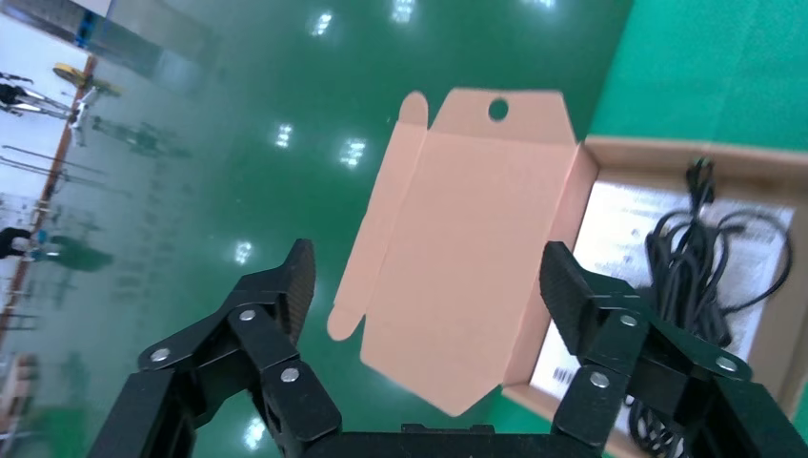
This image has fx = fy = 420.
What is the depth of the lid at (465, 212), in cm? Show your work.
Actual span: about 35.4 cm
Endpoints: (405, 387), (508, 90)
Apparent span = sqrt((508 - 405)^2 + (387 - 90)^2) = 314 px
Distance from the camera = focal length * actual span / apparent span = 420 * 35.4 / 314 = 47.4 cm
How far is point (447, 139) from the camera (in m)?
0.50
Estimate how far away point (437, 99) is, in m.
0.54
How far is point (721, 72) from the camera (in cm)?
34.3
